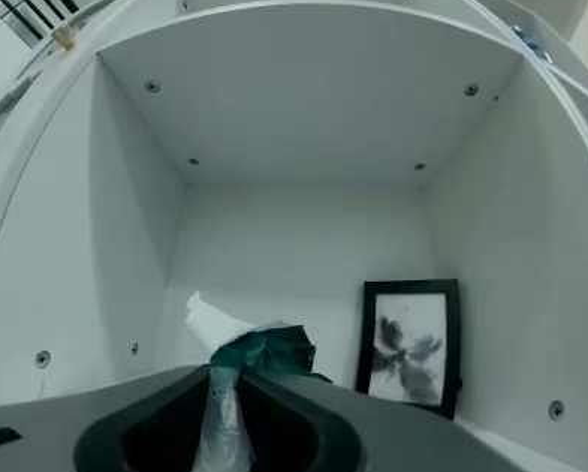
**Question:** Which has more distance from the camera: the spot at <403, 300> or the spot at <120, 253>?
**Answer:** The spot at <403, 300>

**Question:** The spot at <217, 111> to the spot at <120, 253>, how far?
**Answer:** 18.7 cm

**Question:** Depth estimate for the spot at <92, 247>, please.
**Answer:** 14.7 cm

